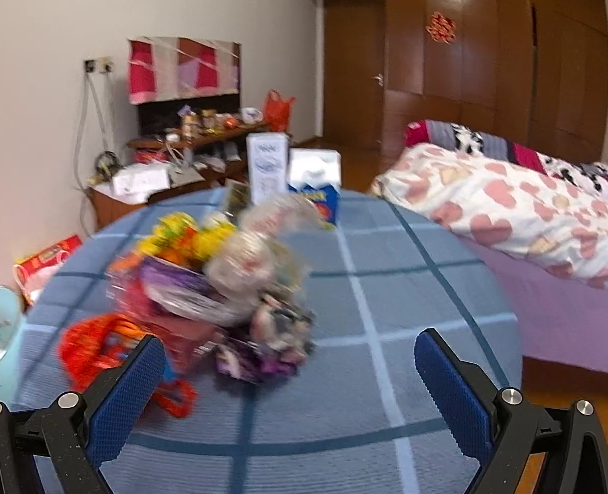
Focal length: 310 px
- What distance is there between the spot at (321, 424) and the spot at (272, 114)? (in m)
- About 2.10 m, straight-line.
- What's the distance from my viewpoint to the spot at (330, 259)? (in m)
- Roughly 0.39 m.
- Along the viewing direction, how far away is the spot at (62, 201)? (in m)
- The spot at (62, 201) sits about 1.17 m away.
- What's nearer the camera in this picture, the spot at (272, 114) or the spot at (184, 96)?
- It looks like the spot at (184, 96) is nearer.
- If I'm looking through this camera, how far away is the spot at (482, 79)? (in m)
- I'd say 2.43 m.
